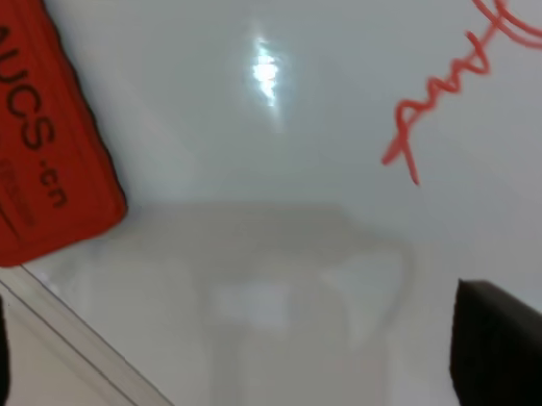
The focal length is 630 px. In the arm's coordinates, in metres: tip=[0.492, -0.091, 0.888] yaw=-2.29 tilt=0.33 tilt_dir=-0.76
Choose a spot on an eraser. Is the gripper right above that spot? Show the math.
Eraser: pixel (10, 119)
Where the gripper would land: (199, 206)
Gap right in the picture ≈ -0.071 m
Gap up in the picture ≈ 0.036 m
Picture right, in the arm's axes = (cos(yaw), sin(yaw)) = (cos(-2.29), sin(-2.29)) = (-0.659, -0.752)
Picture up, in the arm's axes = (-sin(yaw), cos(yaw)) = (0.752, -0.659)
Move = gap right × picture right + gap up × picture up = -0.071 × (-0.659, -0.752) + 0.036 × (0.752, -0.659) = (0.074, 0.030) m
Target = tip + move = (0.492, -0.091) + (0.074, 0.030) = (0.566, -0.061) m
Distance to move = √(0.074² + 0.030²) = 0.080 m
Lined up (within 0.02 m)? 0.080 ≥ 0.02, so no
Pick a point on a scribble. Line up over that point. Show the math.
Scribble: pixel (517, 30)
Where the gripper would land: (199, 206)
Gap right in the picture ≈ 0.131 m
Gap up in the picture ≈ 0.074 m
Picture right, in the arm's axes = (cos(yaw), sin(yaw)) = (cos(-2.29), sin(-2.29)) = (-0.659, -0.752)
Picture up, in the arm's axes = (-sin(yaw), cos(yaw)) = (0.752, -0.659)
Move = gap right × picture right + gap up × picture up = 0.131 × (-0.659, -0.752) + 0.074 × (0.752, -0.659) = (-0.031, -0.147) m
Target = tip + move = (0.492, -0.091) + (-0.031, -0.147) = (0.461, -0.238) m
Distance to move = √((-0.031)² + (-0.147)²) = 0.150 m
Lined up to begin with (within 0.02 m)? 0.150 ≥ 0.02, so no
